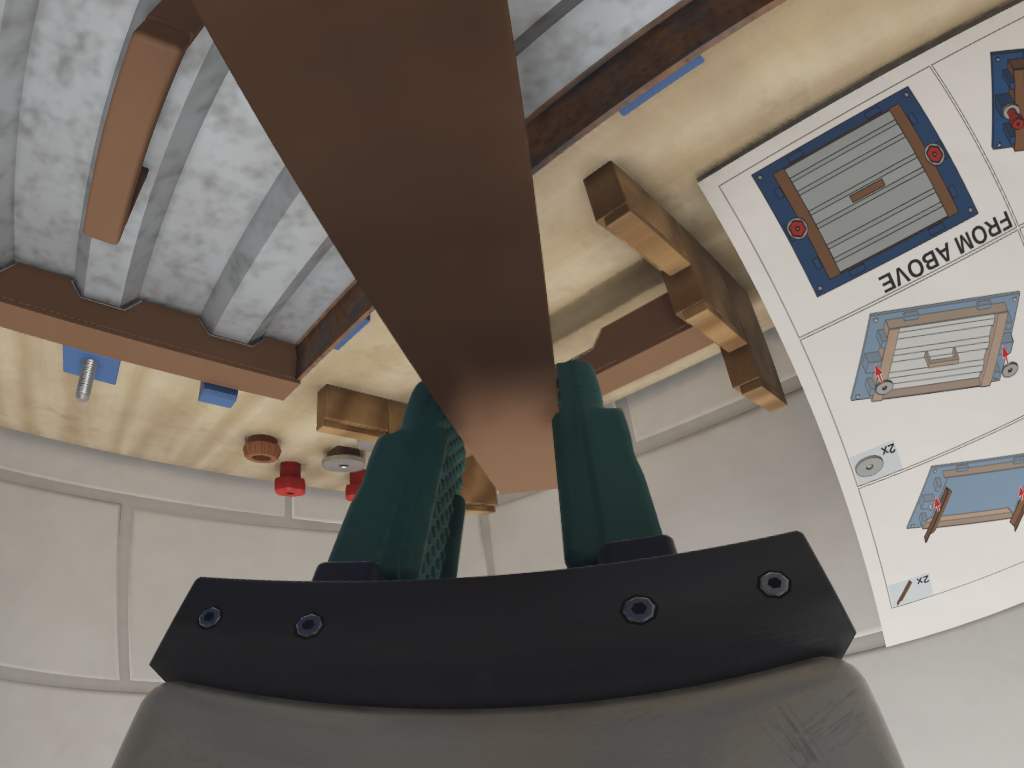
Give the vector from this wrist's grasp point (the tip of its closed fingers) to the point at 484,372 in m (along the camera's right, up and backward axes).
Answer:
(-0.005, 0.010, 0.041)

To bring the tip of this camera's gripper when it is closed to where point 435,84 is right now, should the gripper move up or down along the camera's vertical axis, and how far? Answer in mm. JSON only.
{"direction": "up", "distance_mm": 40}

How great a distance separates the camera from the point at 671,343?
0.275m

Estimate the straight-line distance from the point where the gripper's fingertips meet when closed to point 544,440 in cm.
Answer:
1.6

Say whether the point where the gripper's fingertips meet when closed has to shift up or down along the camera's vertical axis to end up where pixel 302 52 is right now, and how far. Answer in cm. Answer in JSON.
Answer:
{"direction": "up", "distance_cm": 4.2}

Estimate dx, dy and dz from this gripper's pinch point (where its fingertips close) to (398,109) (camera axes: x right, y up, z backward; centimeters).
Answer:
(-1.2, 3.8, 10.3)

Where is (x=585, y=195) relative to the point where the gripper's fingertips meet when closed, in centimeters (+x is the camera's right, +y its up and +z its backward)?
(3.9, 10.4, -9.5)

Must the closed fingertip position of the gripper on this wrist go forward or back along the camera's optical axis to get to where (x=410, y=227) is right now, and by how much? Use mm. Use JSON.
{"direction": "back", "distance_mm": 84}

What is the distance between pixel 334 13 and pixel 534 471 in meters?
0.171

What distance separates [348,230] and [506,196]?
2.3cm

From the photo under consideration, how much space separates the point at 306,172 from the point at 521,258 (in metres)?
0.035

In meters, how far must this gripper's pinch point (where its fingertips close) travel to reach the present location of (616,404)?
0.387

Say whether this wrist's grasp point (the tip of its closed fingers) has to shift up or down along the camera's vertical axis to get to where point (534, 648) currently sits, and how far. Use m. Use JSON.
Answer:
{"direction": "down", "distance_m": 0.023}

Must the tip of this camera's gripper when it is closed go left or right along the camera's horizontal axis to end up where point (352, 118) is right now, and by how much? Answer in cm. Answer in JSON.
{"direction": "left", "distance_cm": 1.7}

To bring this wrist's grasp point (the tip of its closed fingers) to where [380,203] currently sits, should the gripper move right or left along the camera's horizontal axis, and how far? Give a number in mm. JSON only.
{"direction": "left", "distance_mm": 16}

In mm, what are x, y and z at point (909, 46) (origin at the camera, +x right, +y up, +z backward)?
(190, 161, -154)

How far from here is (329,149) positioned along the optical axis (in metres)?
0.054

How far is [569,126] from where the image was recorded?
172 millimetres

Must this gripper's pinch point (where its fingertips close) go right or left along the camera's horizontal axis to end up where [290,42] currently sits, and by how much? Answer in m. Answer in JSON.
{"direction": "left", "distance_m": 0.021}

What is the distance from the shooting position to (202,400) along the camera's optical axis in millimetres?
292
